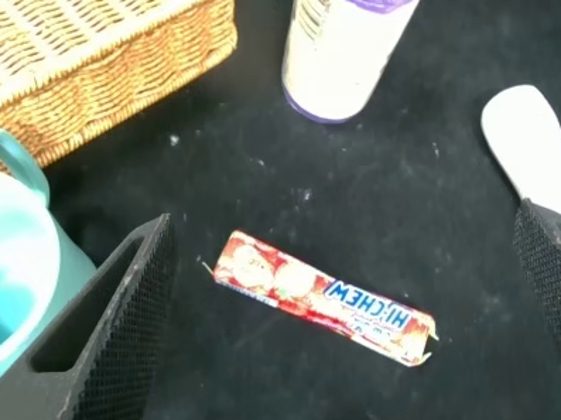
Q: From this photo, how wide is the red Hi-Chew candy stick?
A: 1.0 inches
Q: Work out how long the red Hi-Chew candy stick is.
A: 4.9 inches
